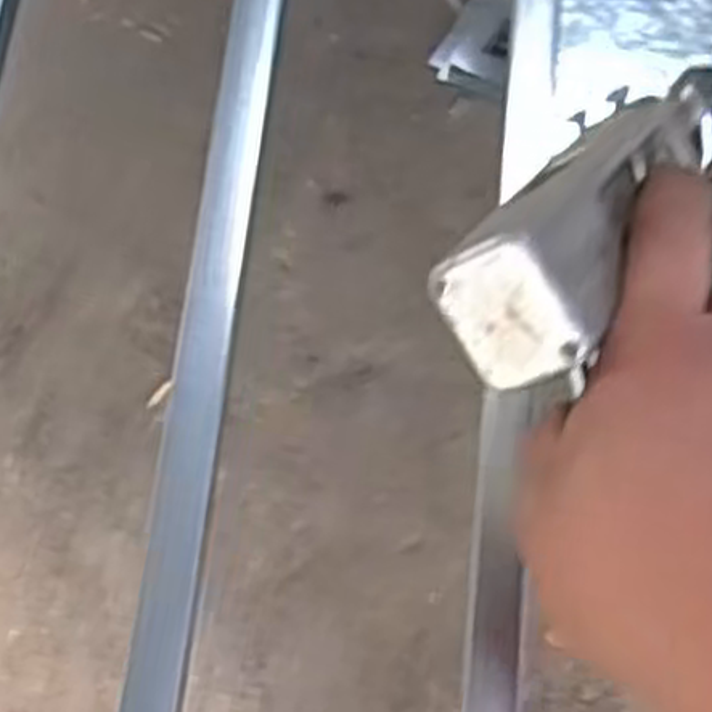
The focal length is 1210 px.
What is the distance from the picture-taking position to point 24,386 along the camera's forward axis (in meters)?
1.40

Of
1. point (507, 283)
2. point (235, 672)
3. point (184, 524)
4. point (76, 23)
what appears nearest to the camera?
point (507, 283)

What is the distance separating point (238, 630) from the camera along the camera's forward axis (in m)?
1.26

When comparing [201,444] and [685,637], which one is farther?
[201,444]

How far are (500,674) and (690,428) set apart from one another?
0.17 metres

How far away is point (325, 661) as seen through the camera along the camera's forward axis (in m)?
1.25

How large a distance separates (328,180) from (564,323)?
1.20 meters

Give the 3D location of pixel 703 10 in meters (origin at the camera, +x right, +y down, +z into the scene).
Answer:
(0.151, -0.150, 0.529)

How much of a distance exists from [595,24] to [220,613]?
2.933ft

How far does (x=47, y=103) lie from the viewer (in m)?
1.51

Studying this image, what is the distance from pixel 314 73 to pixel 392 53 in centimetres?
10.8

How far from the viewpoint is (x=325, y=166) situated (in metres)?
1.49

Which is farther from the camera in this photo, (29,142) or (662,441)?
(29,142)

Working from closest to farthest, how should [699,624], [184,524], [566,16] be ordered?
[699,624]
[184,524]
[566,16]

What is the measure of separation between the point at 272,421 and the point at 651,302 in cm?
108.7

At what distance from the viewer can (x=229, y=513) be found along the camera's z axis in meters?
1.36

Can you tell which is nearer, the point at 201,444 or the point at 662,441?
the point at 662,441

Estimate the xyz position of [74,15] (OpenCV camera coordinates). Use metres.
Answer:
(-0.356, -0.431, 1.552)

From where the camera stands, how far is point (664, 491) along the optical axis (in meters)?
0.28

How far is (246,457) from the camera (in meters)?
1.38

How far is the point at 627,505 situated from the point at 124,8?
142.1cm

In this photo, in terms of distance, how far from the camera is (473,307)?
0.31 m

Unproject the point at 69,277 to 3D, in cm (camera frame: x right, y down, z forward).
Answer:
(-33.1, -9.1, 141.0)
